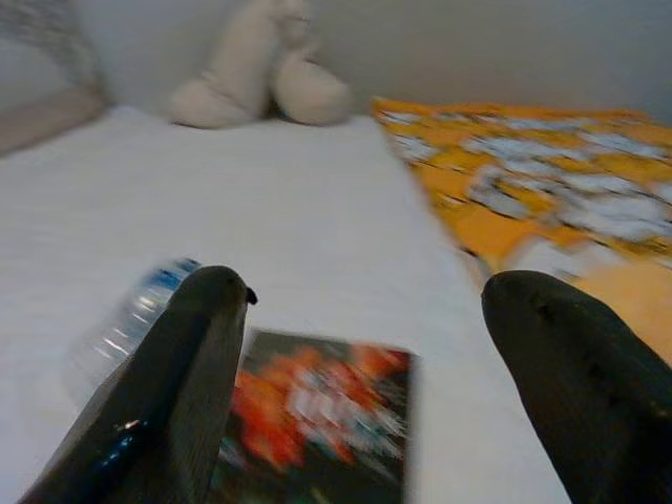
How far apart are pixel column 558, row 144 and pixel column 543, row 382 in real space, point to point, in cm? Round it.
97 cm
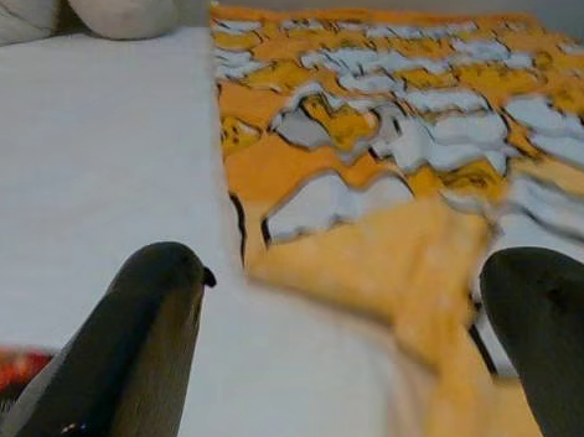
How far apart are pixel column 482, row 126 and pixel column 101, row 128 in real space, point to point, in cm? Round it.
45 cm
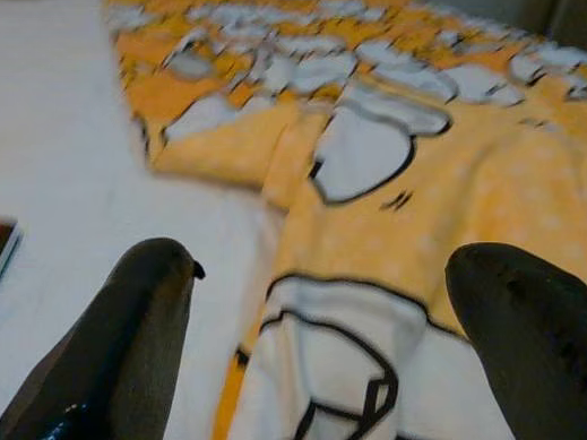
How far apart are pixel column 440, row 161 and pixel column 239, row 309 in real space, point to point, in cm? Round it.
18 cm
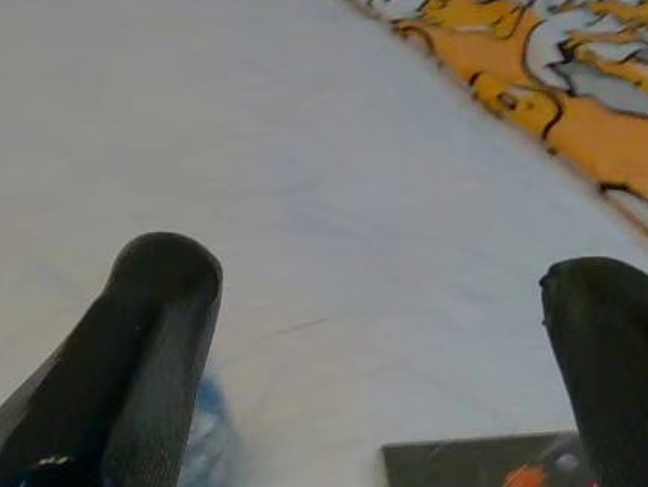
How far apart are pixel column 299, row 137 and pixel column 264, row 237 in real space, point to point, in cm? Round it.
13 cm
